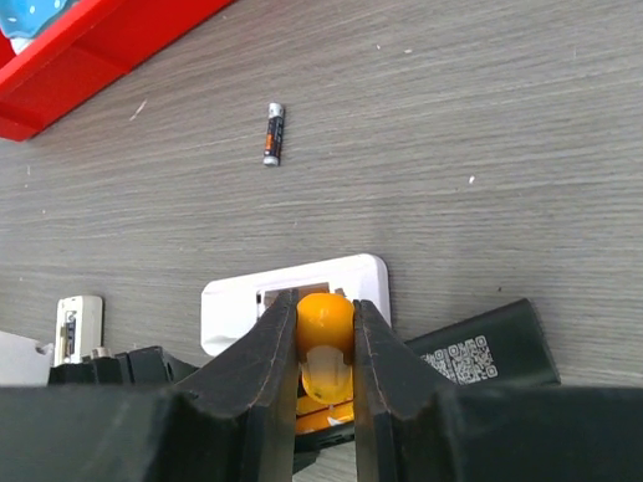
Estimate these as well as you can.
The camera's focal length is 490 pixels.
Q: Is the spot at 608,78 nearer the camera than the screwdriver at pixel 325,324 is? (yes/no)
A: No.
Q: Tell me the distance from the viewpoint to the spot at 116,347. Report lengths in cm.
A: About 39.0 centimeters.
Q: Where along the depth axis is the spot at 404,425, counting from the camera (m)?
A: About 0.042 meters.
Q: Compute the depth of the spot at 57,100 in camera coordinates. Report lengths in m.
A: About 0.464 meters.
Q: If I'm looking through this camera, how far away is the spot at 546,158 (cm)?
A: About 23.1 centimeters.
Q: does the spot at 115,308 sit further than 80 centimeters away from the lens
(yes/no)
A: No.
